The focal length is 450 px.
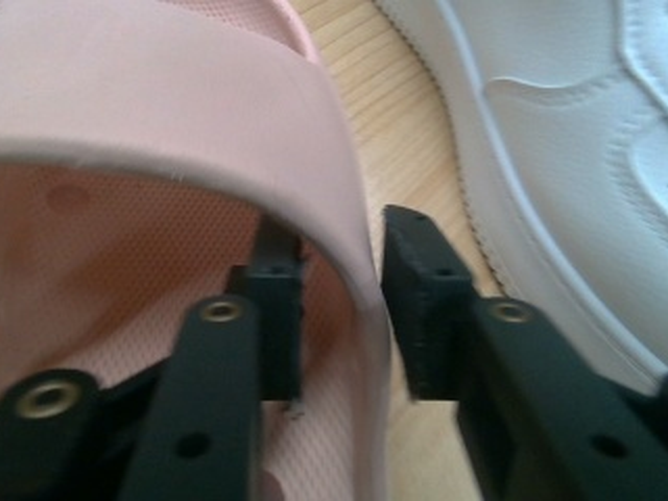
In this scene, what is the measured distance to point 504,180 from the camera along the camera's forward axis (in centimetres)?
14.4

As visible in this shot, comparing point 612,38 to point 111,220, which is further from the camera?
point 111,220

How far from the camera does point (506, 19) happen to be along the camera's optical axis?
0.138 meters

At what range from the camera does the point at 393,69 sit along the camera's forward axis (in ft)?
0.634

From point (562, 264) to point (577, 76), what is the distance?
0.050m

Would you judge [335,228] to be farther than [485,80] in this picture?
No

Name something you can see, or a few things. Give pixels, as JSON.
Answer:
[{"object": "pink slipper", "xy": [132, 134]}]

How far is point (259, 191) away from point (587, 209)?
90 millimetres

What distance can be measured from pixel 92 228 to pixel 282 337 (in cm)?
9.4

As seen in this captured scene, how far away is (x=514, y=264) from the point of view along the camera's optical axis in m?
0.149

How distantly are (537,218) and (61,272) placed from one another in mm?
141

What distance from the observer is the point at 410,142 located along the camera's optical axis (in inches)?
7.00

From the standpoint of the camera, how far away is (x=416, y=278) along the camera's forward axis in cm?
8.0

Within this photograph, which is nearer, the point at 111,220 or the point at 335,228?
the point at 335,228

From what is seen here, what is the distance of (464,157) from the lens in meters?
0.171

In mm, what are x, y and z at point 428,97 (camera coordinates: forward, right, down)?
(191, 39, -64)

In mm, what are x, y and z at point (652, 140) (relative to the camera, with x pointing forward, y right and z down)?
(112, 77, -26)

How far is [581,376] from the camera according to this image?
2.36 inches
